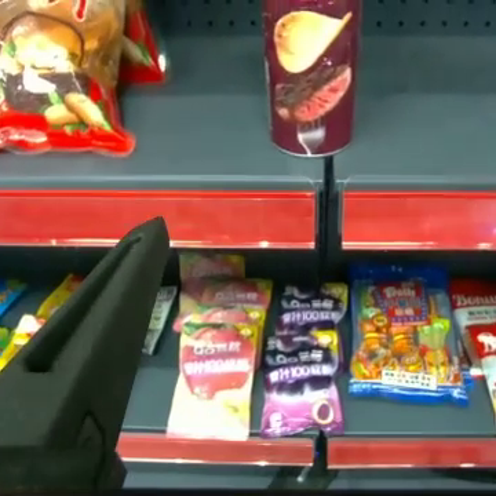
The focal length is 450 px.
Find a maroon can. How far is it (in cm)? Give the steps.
Pixel: (310, 76)
Endpoints: (267, 78), (356, 78)
Apparent span = 356 - 267 = 89 px
Real span ~ 6.0 cm
Depth = focal length * real span / apparent span = 450 * 6.0 / 89 = 30.3 cm
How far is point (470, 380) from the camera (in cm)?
64.5
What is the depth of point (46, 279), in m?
0.789
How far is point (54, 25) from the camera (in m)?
0.338
